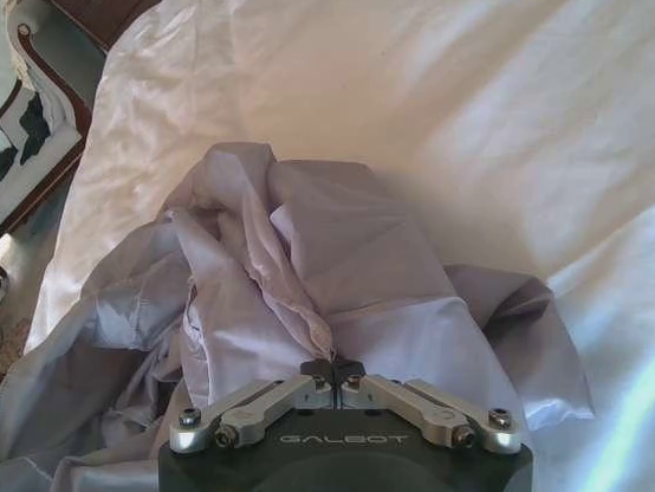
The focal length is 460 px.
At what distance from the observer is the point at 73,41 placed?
287.4cm

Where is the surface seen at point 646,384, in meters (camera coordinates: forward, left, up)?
(0.215, -0.146, -0.064)

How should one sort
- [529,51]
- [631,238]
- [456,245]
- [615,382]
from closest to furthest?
1. [615,382]
2. [631,238]
3. [456,245]
4. [529,51]

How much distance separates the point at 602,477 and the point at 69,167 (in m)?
3.361

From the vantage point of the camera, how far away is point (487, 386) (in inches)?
8.20

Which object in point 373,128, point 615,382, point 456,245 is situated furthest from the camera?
point 373,128

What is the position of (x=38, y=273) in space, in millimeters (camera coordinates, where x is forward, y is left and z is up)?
(2927, 1897, -181)

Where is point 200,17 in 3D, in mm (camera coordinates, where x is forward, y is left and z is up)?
(1001, 276, 496)

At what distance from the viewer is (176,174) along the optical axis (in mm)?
629

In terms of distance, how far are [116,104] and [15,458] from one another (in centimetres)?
96.3

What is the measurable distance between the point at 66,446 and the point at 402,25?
0.492 meters

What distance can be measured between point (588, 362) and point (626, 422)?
3.1 cm

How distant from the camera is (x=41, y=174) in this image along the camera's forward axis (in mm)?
2976

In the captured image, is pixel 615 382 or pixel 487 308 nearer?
pixel 615 382

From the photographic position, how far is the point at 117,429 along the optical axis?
1.185 ft

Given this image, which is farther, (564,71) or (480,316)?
(564,71)

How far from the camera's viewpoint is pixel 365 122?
0.446 m

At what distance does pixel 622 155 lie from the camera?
272 millimetres

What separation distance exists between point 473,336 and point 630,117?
0.171 metres

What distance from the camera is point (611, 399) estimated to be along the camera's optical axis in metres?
0.221

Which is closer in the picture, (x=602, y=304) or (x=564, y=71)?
(x=602, y=304)

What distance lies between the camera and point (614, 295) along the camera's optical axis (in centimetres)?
24.1

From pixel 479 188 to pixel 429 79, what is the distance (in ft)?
0.458
